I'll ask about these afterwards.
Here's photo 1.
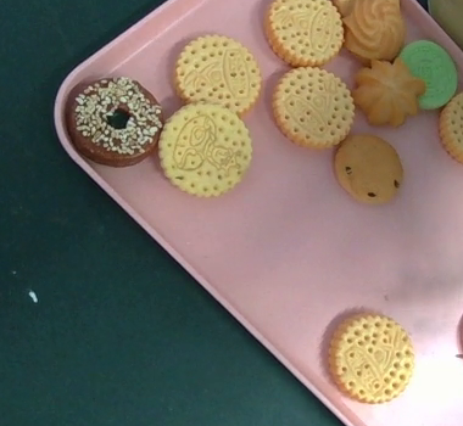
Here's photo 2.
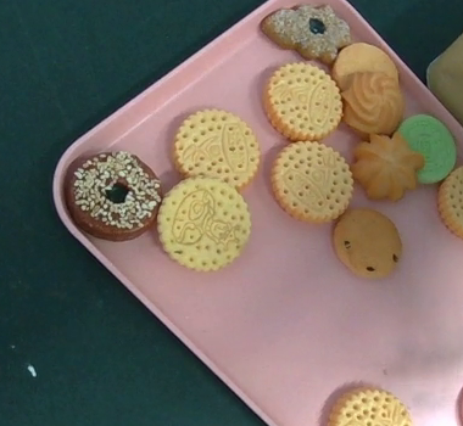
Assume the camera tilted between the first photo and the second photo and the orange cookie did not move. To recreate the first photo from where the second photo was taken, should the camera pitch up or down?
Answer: down
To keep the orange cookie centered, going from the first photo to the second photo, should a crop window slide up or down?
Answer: down
